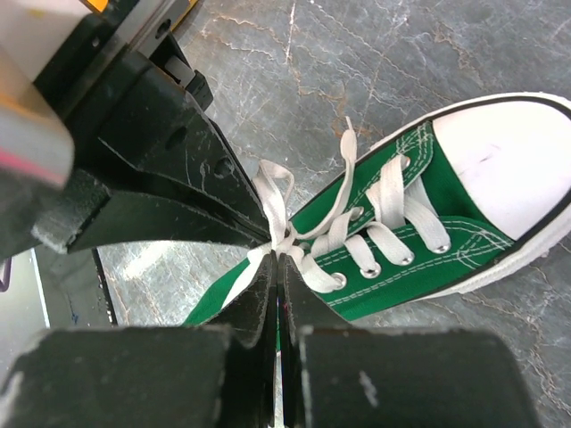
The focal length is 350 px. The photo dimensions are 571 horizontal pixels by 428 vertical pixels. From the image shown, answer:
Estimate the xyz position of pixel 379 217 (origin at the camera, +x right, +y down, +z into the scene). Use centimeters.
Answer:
(4.6, 0.1, 16.9)

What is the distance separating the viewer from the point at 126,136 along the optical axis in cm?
8.1

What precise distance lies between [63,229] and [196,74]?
75 millimetres

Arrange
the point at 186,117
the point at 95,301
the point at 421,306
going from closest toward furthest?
1. the point at 186,117
2. the point at 421,306
3. the point at 95,301

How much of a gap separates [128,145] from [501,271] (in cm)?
16.8

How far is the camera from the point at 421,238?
163 millimetres

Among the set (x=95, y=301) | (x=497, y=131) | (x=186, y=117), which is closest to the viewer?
(x=186, y=117)

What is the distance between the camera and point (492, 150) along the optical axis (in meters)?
0.156

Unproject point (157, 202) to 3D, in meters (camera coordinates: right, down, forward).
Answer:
(-0.038, -0.004, 0.106)

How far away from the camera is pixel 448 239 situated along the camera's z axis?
157 millimetres

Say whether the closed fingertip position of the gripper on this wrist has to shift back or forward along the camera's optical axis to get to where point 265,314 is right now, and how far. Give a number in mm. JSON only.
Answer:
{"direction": "back", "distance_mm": 65}

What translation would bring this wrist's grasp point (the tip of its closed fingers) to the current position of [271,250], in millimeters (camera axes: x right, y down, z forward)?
(-4, -4, 11)

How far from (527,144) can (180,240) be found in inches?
5.93

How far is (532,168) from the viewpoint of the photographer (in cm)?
14.8

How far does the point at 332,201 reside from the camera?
0.677ft

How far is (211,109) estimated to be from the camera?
0.312 meters

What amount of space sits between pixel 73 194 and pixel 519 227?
0.169 metres

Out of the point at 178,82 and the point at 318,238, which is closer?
the point at 178,82

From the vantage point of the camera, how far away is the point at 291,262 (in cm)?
13.1

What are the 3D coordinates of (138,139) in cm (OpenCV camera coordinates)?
(-3.4, -1.8, 8.2)

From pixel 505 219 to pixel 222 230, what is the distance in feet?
0.402

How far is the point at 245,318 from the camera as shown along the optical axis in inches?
3.20

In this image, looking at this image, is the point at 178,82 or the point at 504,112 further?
the point at 504,112

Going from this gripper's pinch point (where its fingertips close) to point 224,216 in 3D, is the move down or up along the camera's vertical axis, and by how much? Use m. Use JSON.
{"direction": "up", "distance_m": 0.020}

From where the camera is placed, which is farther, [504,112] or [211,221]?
[504,112]

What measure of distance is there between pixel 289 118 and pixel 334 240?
128 mm

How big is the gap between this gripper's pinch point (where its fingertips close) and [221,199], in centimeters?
3.9
